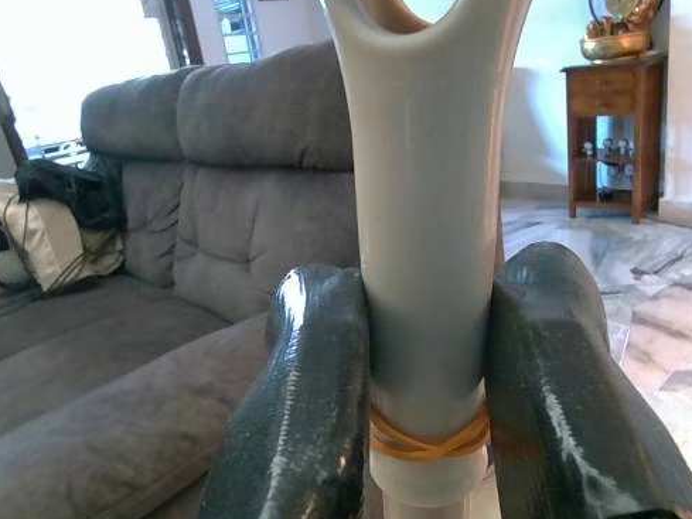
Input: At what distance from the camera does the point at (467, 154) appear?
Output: roughly 0.073 meters
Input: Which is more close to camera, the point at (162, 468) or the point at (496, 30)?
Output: the point at (496, 30)
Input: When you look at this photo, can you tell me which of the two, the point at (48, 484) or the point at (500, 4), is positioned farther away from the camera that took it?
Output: the point at (48, 484)
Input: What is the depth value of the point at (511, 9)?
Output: roughly 0.067 meters
